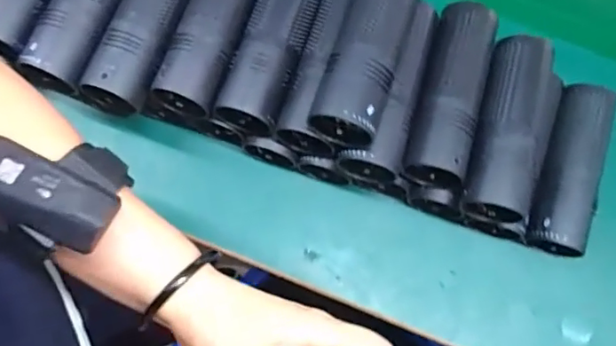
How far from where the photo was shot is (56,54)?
0.47m

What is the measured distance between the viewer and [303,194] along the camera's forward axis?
0.55 m

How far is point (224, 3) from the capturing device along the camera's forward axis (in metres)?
0.49

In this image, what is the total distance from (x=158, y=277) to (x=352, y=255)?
26.6cm

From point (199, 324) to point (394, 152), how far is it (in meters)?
0.23

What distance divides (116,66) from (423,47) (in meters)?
0.27

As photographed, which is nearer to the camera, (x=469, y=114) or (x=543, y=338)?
(x=469, y=114)

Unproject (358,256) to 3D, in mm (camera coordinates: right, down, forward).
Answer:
(49, 82, 543)

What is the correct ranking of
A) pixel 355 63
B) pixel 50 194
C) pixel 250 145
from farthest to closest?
1. pixel 250 145
2. pixel 355 63
3. pixel 50 194

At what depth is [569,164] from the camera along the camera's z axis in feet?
1.71

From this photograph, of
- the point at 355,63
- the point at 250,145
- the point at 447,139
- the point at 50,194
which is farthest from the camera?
the point at 250,145

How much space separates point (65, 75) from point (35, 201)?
0.25m

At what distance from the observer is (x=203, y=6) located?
19.22 inches

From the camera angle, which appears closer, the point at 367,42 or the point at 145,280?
the point at 145,280

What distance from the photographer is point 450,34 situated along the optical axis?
498 mm

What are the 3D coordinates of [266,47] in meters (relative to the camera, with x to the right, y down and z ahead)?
(-0.035, -0.108, 0.474)

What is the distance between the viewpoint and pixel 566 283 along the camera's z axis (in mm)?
545

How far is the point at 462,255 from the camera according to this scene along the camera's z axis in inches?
21.25

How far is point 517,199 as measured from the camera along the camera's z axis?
454mm

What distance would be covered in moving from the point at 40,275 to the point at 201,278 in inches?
7.11

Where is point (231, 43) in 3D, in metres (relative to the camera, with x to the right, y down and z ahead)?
(-0.067, -0.114, 0.485)

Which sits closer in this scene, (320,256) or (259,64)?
(259,64)

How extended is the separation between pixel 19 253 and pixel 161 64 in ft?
0.62
